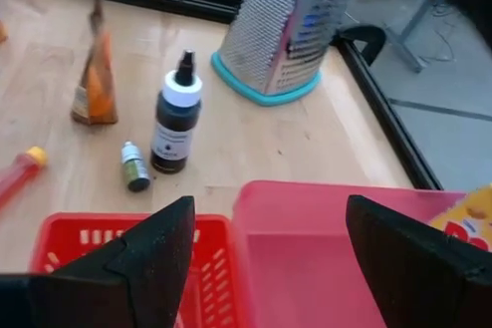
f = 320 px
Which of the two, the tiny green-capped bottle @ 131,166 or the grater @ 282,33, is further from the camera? The grater
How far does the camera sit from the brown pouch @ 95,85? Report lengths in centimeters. About 26.6 centimeters
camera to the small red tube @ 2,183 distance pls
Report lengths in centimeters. About 23.5 centimeters
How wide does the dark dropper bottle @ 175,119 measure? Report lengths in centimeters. About 3.4 centimeters
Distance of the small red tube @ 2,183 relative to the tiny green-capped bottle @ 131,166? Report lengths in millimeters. About 92 millimeters
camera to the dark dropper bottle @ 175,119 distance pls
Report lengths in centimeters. About 24.8 centimeters
